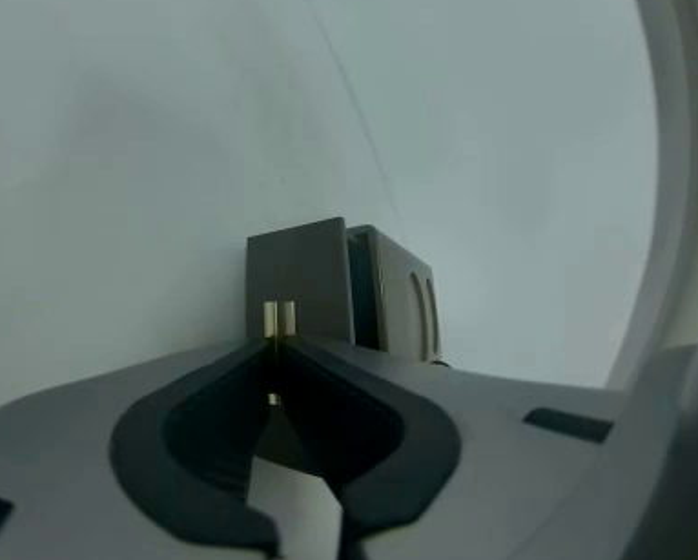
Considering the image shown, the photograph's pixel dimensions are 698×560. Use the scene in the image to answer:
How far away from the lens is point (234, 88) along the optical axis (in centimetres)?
14.5

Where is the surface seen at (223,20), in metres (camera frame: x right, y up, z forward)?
(-0.086, 0.194, 0.133)

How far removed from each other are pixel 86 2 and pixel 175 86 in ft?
0.214

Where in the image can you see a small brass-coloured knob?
(274, 320)

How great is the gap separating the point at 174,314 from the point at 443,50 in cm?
49.3

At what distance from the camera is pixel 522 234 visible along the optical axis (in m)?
0.535

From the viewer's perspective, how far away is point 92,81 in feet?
0.197

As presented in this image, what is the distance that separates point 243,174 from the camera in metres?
0.152

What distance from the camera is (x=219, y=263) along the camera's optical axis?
0.134 m

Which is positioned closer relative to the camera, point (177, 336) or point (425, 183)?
point (177, 336)

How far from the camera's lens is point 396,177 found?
50.2cm

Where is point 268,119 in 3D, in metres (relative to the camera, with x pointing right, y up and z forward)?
(-0.058, 0.123, 0.181)

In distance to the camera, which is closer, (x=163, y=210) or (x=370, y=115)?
(x=163, y=210)

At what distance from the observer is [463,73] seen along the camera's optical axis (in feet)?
1.181

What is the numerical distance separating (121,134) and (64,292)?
70mm

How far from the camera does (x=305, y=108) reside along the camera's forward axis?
0.241 meters

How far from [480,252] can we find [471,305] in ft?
0.510

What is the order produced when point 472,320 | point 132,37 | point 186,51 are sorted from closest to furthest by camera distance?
point 132,37
point 186,51
point 472,320
